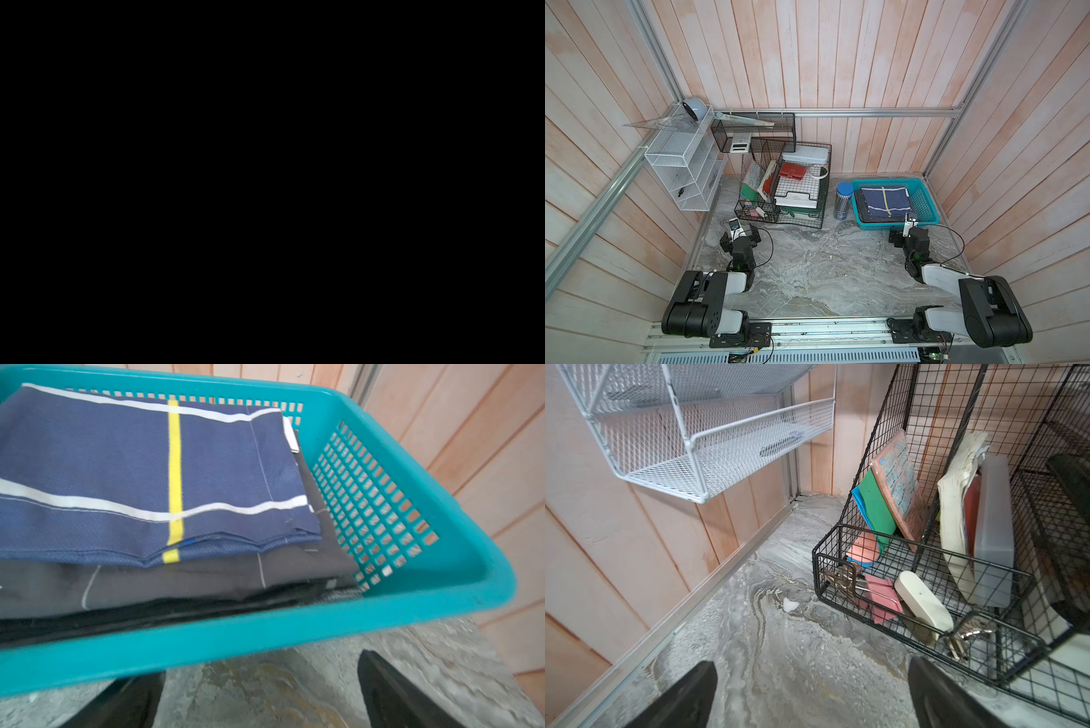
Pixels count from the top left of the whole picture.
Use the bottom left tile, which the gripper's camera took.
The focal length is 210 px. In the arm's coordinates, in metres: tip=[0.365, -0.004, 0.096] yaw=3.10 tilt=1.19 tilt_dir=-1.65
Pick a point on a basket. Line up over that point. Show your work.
Basket: pixel (234, 636)
Where the gripper would land: (268, 663)
Gap right in the picture ≈ -0.015 m
Gap up in the picture ≈ 0.003 m
Picture right, in the arm's axes = (cos(yaw), sin(yaw)) = (cos(3.10), sin(3.10)) = (-0.999, 0.042)
Picture up, in the arm's axes = (-sin(yaw), cos(yaw)) = (-0.042, -0.999)
Move = gap right × picture right + gap up × picture up = -0.015 × (-0.999, 0.042) + 0.003 × (-0.042, -0.999) = (0.015, -0.004) m
Target = tip + move = (0.365, -0.004) + (0.015, -0.004) = (0.380, -0.008) m
Distance to move = √(0.015² + (-0.004)²) = 0.016 m
Already lined up (within 0.02 m)? 0.016 < 0.02, so yes
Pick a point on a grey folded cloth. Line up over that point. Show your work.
Grey folded cloth: pixel (201, 580)
Where the gripper would land: (268, 663)
Gap right in the picture ≈ -0.041 m
Gap up in the picture ≈ 0.047 m
Picture right, in the arm's axes = (cos(yaw), sin(yaw)) = (cos(3.10), sin(3.10)) = (-0.999, 0.042)
Picture up, in the arm's axes = (-sin(yaw), cos(yaw)) = (-0.042, -0.999)
Move = gap right × picture right + gap up × picture up = -0.041 × (-0.999, 0.042) + 0.047 × (-0.042, -0.999) = (0.039, -0.049) m
Target = tip + move = (0.365, -0.004) + (0.039, -0.049) = (0.404, -0.053) m
Distance to move = √(0.039² + (-0.049)²) = 0.063 m
Already lined up (within 0.02 m)? 0.063 ≥ 0.02, so no
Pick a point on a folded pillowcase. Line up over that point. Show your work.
Folded pillowcase: pixel (141, 477)
Where the gripper would land: (268, 663)
Gap right in the picture ≈ -0.097 m
Gap up in the picture ≈ 0.113 m
Picture right, in the arm's axes = (cos(yaw), sin(yaw)) = (cos(3.10), sin(3.10)) = (-0.999, 0.042)
Picture up, in the arm's axes = (-sin(yaw), cos(yaw)) = (-0.042, -0.999)
Move = gap right × picture right + gap up × picture up = -0.097 × (-0.999, 0.042) + 0.113 × (-0.042, -0.999) = (0.092, -0.117) m
Target = tip + move = (0.365, -0.004) + (0.092, -0.117) = (0.457, -0.121) m
Distance to move = √(0.092² + (-0.117)²) = 0.149 m
Already lined up (within 0.02 m)? 0.149 ≥ 0.02, so no
